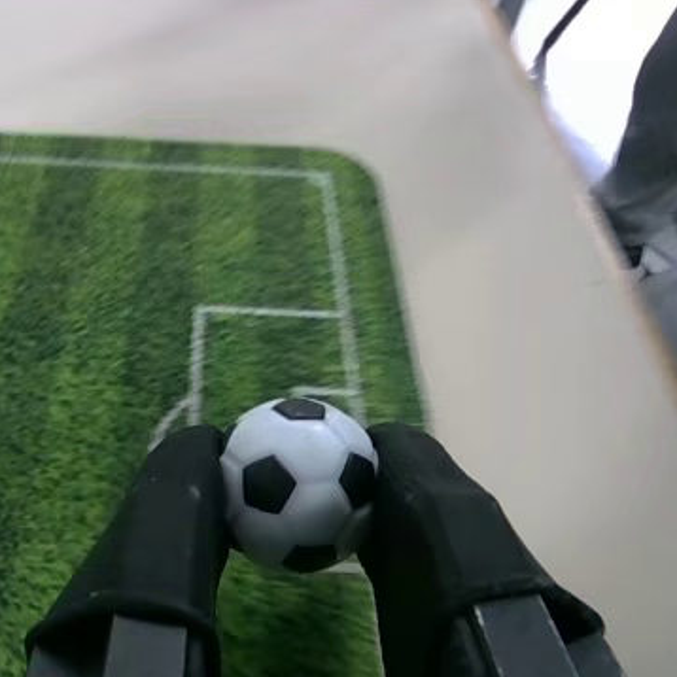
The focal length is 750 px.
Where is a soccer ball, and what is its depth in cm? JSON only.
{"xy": [299, 462], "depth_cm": 8.9}
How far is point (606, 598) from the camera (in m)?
0.115
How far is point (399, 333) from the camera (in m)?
0.149
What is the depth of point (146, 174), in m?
0.182
